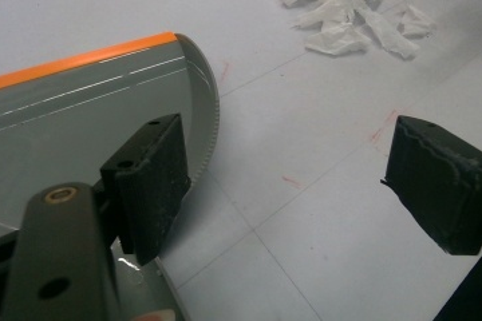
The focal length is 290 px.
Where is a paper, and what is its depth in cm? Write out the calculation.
Position in the image: (417, 26)
Edge pixels: (401, 17), (430, 32)
Size in pixels = √((430 - 401)² + (32 - 17)²) = 33 px
Physical size ≈ 3.1 cm
Distance from the camera = focal length × physical size / size in pixels = 290 × 3.1 / 33 = 27.2 cm
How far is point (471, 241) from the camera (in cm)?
8.0
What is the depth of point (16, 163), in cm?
17.2
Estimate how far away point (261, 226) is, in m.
0.178
